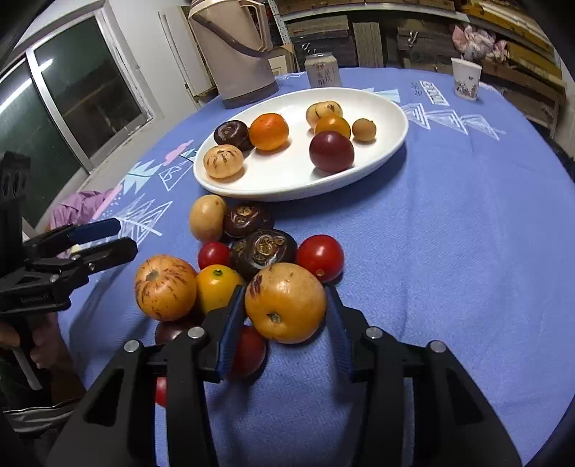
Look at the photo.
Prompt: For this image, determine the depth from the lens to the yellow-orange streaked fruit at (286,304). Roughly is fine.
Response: approx. 10 cm

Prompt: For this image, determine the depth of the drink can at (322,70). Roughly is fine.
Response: approx. 32 cm

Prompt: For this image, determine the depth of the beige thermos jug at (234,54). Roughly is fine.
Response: approx. 37 cm

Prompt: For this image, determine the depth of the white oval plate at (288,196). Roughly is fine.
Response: approx. 17 cm

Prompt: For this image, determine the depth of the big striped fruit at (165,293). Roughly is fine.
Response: approx. 10 cm

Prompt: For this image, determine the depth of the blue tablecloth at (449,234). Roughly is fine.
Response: approx. 13 cm

